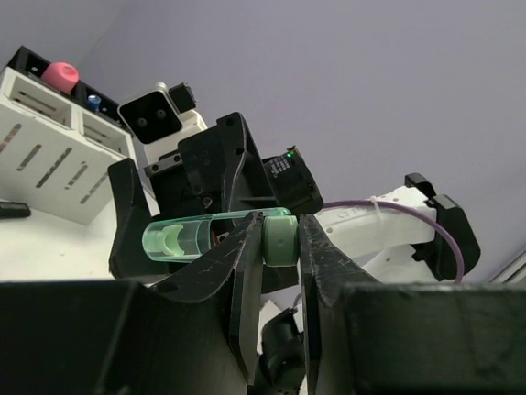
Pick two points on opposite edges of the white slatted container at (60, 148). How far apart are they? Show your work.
True size ~ 15.5 cm
Edge pixels: (20, 201), (74, 104)
Size in pixels = sqrt((74 - 20)**2 + (201 - 104)**2) = 111 px
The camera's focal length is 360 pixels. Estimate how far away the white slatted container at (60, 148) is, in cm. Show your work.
Depth = focal length * true size / size in pixels = 360 * 15.5 / 111 = 50.3 cm
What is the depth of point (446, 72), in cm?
73.2
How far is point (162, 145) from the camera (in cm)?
30.6
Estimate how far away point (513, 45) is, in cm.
70.9
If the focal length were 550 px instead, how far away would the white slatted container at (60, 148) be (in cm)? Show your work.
Depth = focal length * true size / size in pixels = 550 * 15.5 / 111 = 76.8 cm
